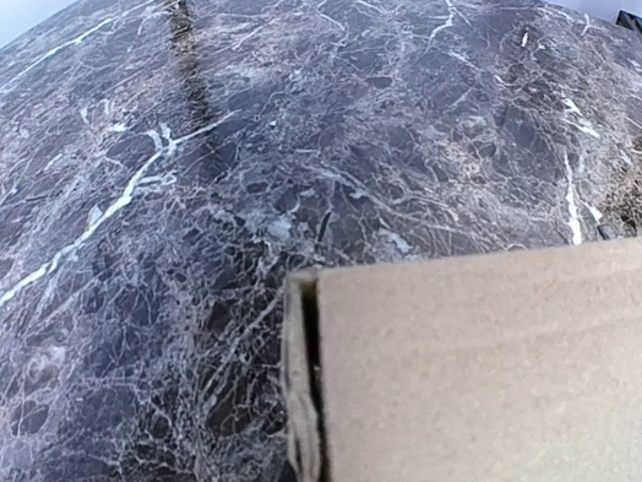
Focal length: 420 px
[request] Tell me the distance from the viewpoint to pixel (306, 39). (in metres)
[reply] approx. 0.300 m
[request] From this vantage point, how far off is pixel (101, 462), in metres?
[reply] approx. 0.118 m
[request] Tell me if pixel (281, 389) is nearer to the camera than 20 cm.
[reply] yes
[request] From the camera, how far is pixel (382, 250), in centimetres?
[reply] approx. 17.3 cm
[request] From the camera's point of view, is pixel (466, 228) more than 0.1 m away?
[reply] yes
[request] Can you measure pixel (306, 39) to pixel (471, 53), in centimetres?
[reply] approx. 12.8 cm
